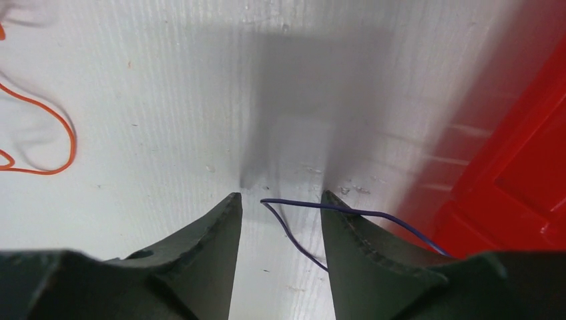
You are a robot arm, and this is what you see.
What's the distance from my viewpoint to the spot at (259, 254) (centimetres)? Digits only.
18.3

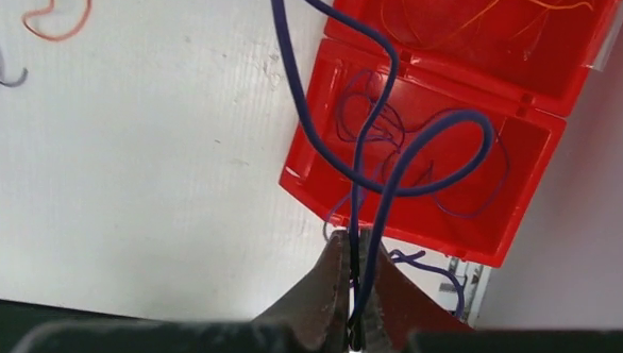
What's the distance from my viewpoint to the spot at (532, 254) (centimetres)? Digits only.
38.0

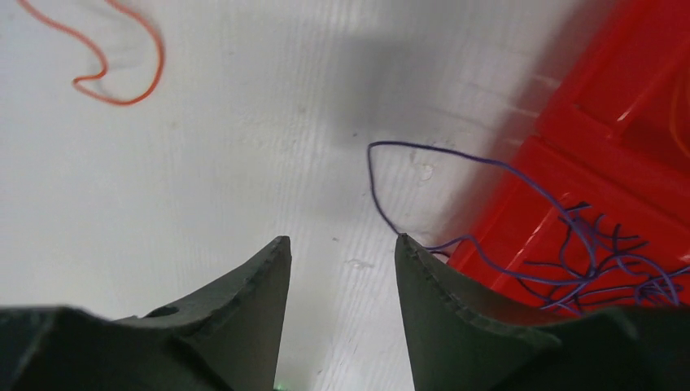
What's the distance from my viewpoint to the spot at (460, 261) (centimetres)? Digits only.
18.1

